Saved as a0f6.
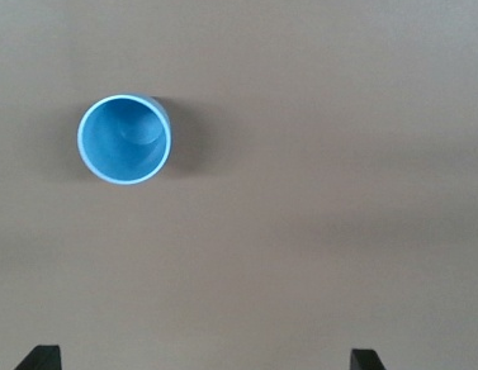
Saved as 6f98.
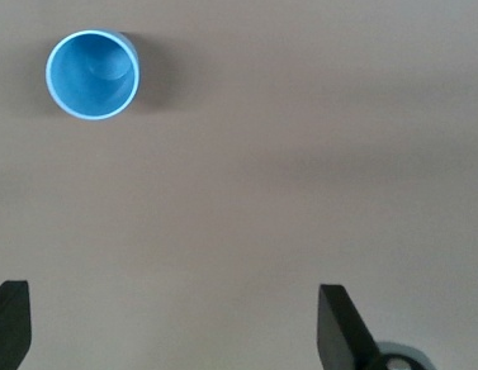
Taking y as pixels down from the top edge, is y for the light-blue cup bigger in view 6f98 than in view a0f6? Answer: No.
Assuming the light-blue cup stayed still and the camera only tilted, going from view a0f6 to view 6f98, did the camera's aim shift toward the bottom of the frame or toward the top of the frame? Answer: Toward the bottom of the frame.
